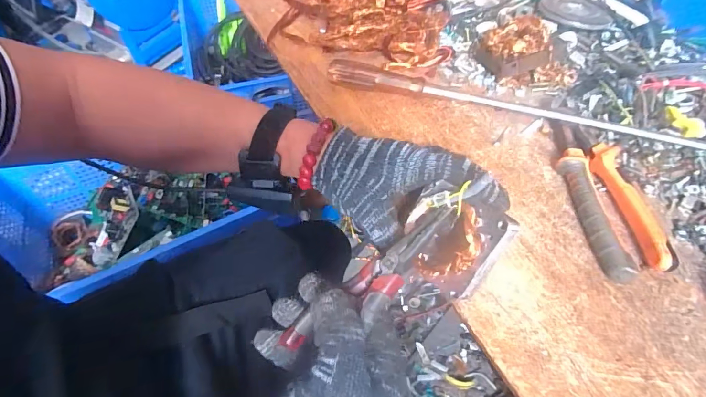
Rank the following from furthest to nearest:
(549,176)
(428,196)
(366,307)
(549,176) > (428,196) > (366,307)

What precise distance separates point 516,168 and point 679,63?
0.253 m

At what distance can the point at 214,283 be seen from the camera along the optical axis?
0.461 metres

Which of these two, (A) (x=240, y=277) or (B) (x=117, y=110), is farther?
(A) (x=240, y=277)

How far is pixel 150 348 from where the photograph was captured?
14.98 inches

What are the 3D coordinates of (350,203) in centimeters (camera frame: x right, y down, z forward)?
(-0.2, 0.5, 31.3)

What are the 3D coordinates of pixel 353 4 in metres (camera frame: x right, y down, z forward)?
(0.000, -0.239, 0.468)

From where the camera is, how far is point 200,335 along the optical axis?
411 mm

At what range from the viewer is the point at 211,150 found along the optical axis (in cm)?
32.7

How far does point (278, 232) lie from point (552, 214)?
1.203 ft

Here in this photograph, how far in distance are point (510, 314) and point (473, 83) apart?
0.280 m

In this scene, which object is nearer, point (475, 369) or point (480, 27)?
point (480, 27)

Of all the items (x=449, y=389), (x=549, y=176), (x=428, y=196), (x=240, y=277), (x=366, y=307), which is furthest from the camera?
(x=449, y=389)

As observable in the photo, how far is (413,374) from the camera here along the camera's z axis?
93.7 centimetres

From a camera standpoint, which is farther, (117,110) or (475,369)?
(475,369)

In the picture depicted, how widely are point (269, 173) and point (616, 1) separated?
0.497 meters

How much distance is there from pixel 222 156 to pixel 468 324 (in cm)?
25.0

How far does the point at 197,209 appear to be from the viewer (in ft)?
2.956

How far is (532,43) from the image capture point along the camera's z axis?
15.99 inches

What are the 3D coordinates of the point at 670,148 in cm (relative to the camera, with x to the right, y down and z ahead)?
(32.7, -5.2, 39.1)

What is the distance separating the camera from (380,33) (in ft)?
1.499

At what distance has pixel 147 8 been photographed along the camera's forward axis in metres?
1.364

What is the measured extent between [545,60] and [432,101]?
0.126 meters
